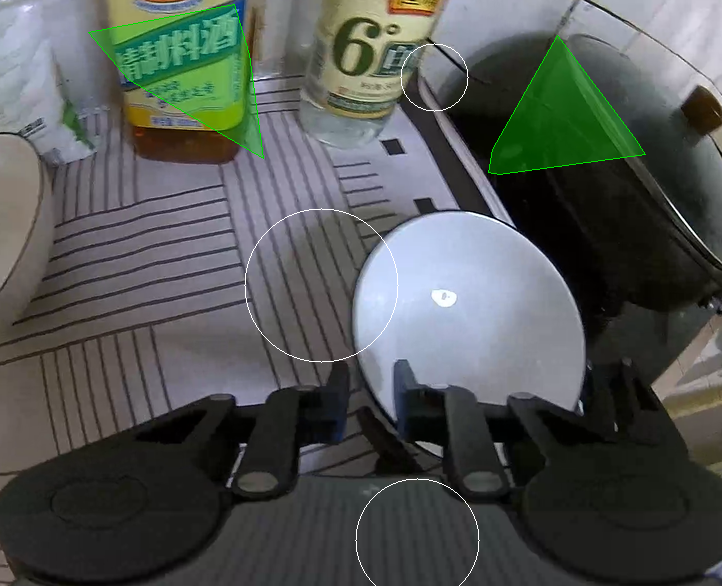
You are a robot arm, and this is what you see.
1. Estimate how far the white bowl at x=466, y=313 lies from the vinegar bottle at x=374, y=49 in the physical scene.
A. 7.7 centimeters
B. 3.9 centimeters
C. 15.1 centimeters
C. 15.1 centimeters
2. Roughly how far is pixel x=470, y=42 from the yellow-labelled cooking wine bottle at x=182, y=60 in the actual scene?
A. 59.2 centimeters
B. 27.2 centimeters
B. 27.2 centimeters
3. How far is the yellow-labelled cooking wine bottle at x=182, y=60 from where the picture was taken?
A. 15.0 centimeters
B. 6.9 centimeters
A. 15.0 centimeters
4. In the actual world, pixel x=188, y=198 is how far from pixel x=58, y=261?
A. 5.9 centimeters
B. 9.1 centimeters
B. 9.1 centimeters
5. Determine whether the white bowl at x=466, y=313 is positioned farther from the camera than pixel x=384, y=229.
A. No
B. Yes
A. No
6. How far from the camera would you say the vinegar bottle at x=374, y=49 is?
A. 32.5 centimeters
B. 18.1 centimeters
B. 18.1 centimeters
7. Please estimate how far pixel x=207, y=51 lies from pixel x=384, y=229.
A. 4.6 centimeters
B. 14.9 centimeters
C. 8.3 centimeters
B. 14.9 centimeters
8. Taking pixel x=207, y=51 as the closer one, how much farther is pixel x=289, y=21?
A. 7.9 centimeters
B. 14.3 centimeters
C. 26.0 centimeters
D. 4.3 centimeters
A. 7.9 centimeters
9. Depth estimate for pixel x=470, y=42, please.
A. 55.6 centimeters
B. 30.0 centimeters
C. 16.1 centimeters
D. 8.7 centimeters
B. 30.0 centimeters
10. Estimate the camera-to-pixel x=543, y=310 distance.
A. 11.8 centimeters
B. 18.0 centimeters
B. 18.0 centimeters
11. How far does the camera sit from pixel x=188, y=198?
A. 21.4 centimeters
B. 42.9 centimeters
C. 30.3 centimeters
A. 21.4 centimeters
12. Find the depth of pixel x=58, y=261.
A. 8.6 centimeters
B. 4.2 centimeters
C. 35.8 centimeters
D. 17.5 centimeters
D. 17.5 centimeters
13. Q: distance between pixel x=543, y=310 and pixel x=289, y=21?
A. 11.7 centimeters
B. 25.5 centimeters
B. 25.5 centimeters
